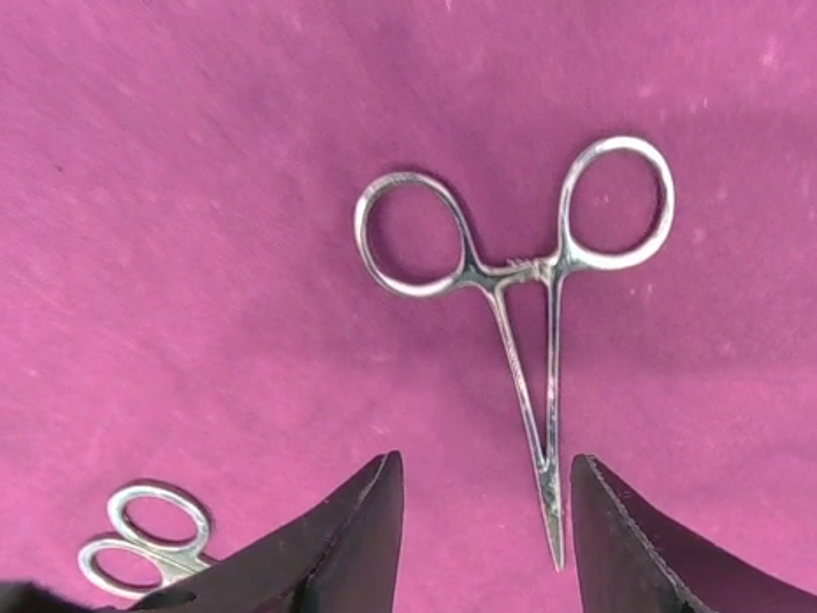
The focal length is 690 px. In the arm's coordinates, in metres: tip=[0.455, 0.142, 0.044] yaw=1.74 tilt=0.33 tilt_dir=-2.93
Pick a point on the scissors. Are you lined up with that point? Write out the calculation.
Scissors: pixel (570, 255)
Spot straight below the gripper: (488, 402)
Gap right in the picture ≈ 0.018 m
Gap up in the picture ≈ 0.040 m
Picture right, in the arm's axes = (cos(yaw), sin(yaw)) = (cos(1.74), sin(1.74)) = (-0.168, 0.986)
Picture up, in the arm's axes = (-sin(yaw), cos(yaw)) = (-0.986, -0.168)
Move = gap right * picture right + gap up * picture up = 0.018 * (-0.168, 0.986) + 0.040 * (-0.986, -0.168) = (-0.042, 0.011) m
Target = tip + move = (0.455, 0.142) + (-0.042, 0.011) = (0.413, 0.153) m
Length of the move = sqrt((-0.042)^2 + 0.011^2) = 0.043 m
Lined up (within 0.02 m)? 0.043 >= 0.02, so no
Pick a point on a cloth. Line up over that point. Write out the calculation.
Cloth: pixel (148, 157)
Spot straight below the gripper: (488, 402)
Gap right in the picture ≈ -0.069 m
Gap up in the picture ≈ 0.060 m
Picture right, in the arm's axes = (cos(yaw), sin(yaw)) = (cos(1.74), sin(1.74)) = (-0.168, 0.986)
Picture up, in the arm's axes = (-sin(yaw), cos(yaw)) = (-0.986, -0.168)
Move = gap right * picture right + gap up * picture up = -0.069 * (-0.168, 0.986) + 0.060 * (-0.986, -0.168) = (-0.048, -0.078) m
Target = tip + move = (0.455, 0.142) + (-0.048, -0.078) = (0.407, 0.064) m
Length of the move = sqrt((-0.048)^2 + (-0.078)^2) = 0.092 m
Lined up already (within 0.02 m)? 0.092 >= 0.02, so no
